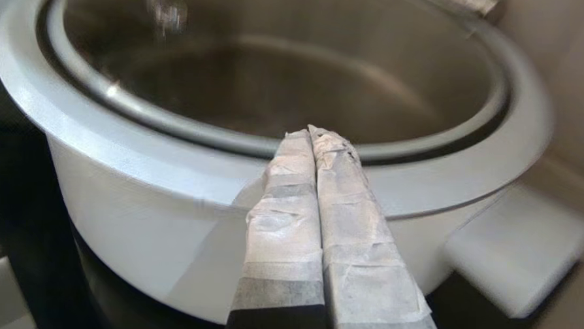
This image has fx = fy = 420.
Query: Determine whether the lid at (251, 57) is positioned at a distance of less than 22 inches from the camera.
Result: yes
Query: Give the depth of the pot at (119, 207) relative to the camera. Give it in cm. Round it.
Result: approx. 20 centimetres
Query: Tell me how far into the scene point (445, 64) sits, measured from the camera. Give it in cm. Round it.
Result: approx. 35 centimetres
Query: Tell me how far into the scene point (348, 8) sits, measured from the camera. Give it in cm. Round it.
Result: approx. 40 centimetres
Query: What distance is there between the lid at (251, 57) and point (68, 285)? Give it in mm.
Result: approx. 264 millimetres
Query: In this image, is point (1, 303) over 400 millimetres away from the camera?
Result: no
